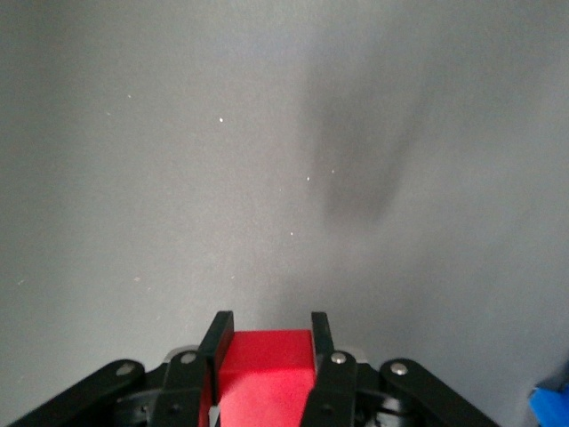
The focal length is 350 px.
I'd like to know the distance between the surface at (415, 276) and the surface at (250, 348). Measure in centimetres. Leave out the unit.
15.8
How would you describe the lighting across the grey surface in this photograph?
The lighting is uneven, with a brighter area towards the middle and darker, shadowed patches elsewhere.
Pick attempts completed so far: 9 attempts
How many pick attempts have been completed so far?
9 attempts
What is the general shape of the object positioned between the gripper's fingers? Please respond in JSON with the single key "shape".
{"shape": "cube"}
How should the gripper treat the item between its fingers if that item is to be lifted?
Grip firmly by opposite sides.
